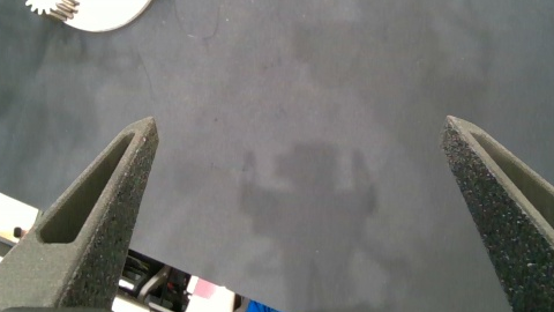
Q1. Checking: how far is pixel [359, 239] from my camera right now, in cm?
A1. I'd say 37.3 cm.

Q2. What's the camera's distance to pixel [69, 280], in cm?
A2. About 7.1 cm from the camera.

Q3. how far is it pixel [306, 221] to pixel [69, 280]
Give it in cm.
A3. They're about 31.5 cm apart.

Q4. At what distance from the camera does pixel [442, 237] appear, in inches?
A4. About 14.5 in from the camera.

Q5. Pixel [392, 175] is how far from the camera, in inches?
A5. It's about 14.4 in away.

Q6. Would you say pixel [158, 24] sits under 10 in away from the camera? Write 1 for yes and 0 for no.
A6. 0

